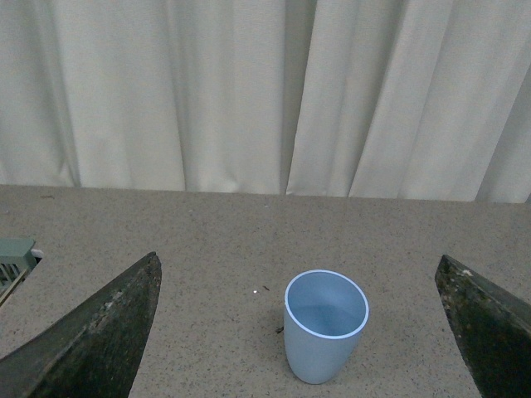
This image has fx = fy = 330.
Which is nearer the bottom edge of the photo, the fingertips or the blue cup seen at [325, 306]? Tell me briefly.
The blue cup seen at [325, 306] is nearer the bottom of the photo than the fingertips.
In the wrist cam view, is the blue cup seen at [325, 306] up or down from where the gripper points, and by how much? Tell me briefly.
That's 21.3 centimeters down, gripper frame.
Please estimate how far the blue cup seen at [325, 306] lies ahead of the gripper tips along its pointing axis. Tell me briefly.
18.0 centimeters along the approach axis.
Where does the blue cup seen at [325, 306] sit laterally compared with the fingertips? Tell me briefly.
Around 5.6 centimeters right.
